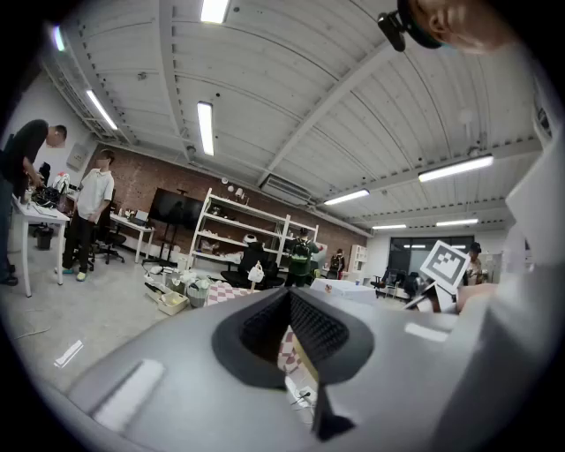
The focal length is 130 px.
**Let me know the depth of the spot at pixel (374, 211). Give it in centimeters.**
376 centimeters

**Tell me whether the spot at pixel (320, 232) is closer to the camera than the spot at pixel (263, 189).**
No

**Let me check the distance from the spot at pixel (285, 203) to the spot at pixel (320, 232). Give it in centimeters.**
161 centimeters

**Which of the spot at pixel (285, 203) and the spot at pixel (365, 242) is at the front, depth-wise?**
The spot at pixel (285, 203)

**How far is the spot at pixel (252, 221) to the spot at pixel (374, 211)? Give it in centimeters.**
378 centimeters

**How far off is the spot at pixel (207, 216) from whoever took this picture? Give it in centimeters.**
291 centimeters

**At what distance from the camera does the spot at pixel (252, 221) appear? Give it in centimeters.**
353 centimeters

